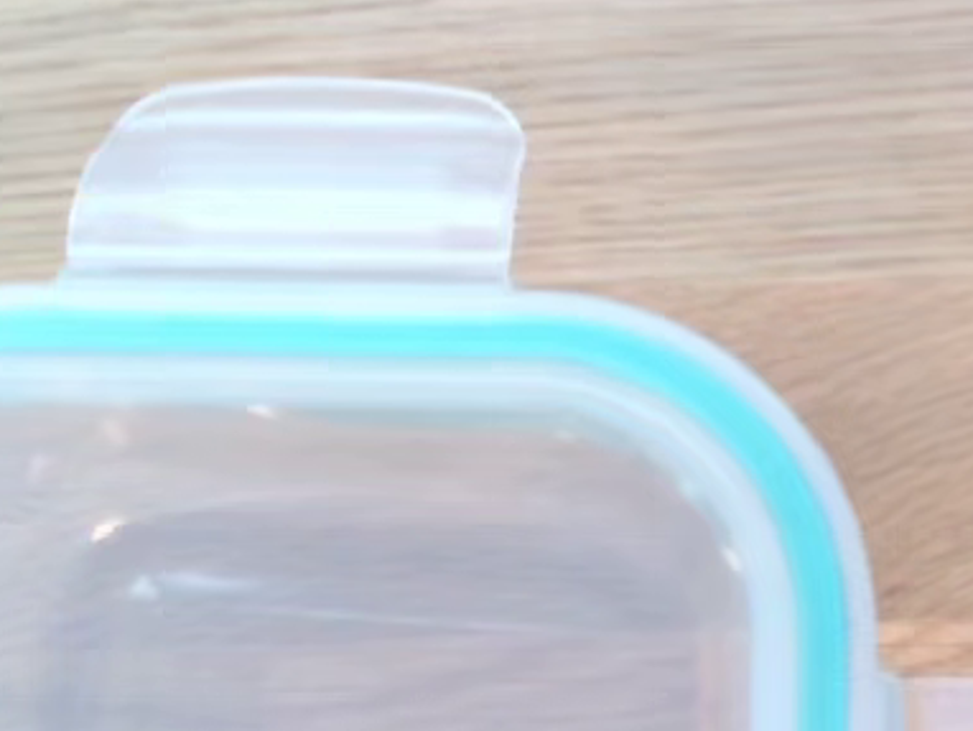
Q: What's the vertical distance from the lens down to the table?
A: ~8.9 in
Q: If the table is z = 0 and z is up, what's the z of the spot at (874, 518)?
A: ~0.0 in
